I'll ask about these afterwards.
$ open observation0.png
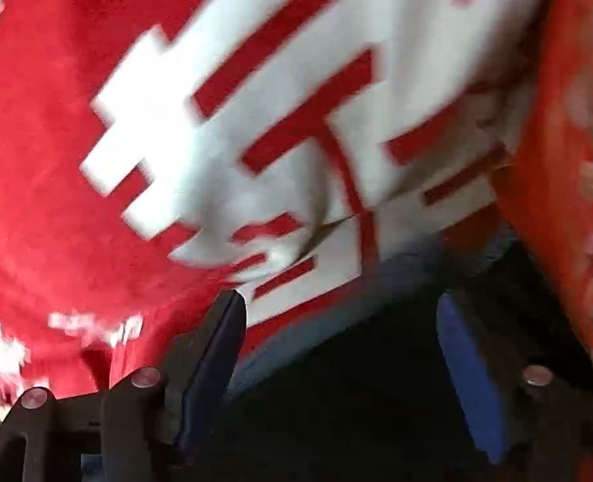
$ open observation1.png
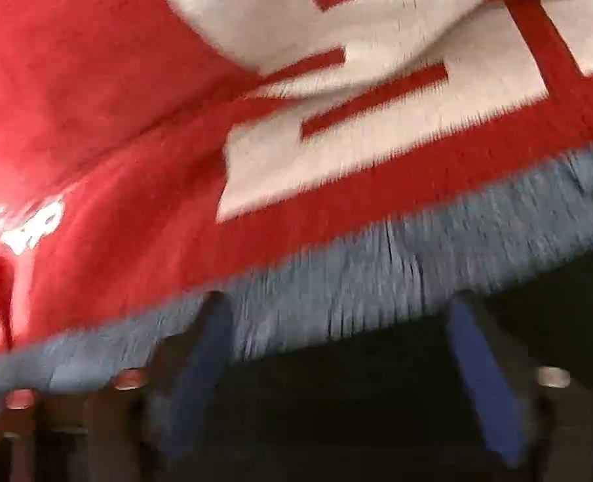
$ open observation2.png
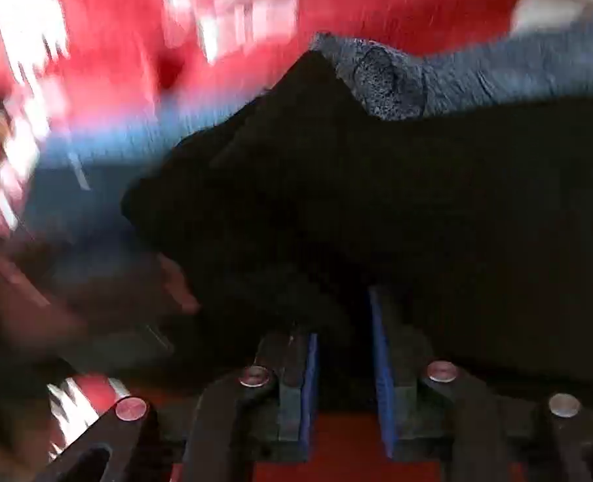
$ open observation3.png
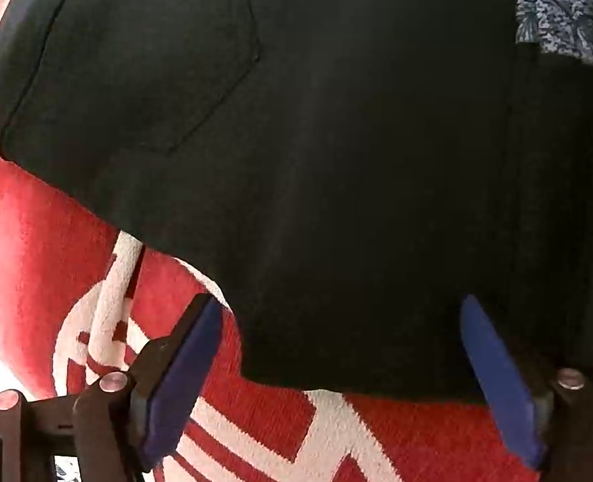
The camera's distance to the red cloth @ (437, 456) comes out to 12.3 cm.
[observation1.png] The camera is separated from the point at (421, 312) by 13.7 cm.
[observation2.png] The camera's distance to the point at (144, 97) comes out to 41.5 cm.
